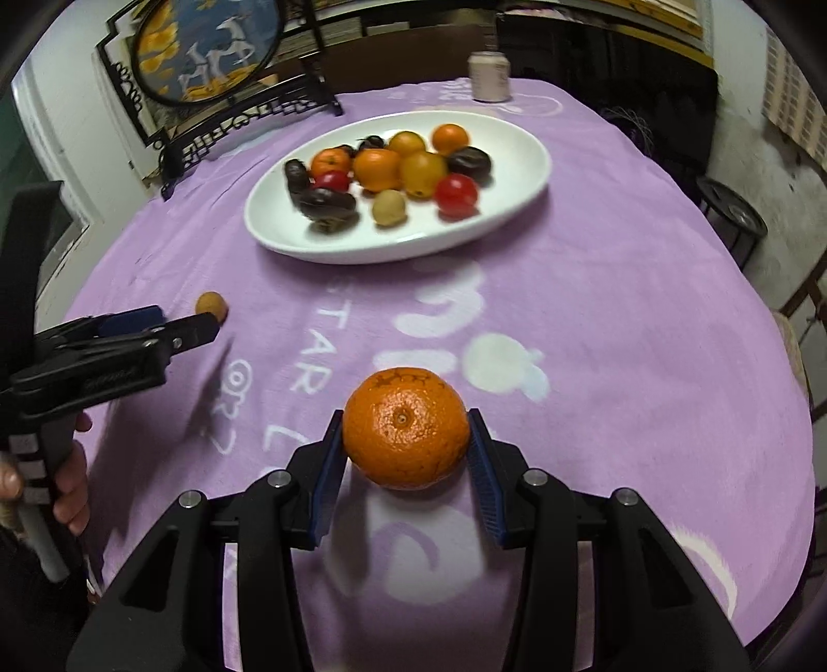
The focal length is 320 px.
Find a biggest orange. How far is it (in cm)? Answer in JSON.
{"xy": [406, 430], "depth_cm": 9.5}
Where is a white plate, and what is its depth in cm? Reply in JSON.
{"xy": [521, 159], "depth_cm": 22.6}
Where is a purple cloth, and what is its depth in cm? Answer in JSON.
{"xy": [607, 337], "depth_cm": 14.3}
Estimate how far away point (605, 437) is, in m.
0.116
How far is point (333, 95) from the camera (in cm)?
45.9
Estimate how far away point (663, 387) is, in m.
0.120
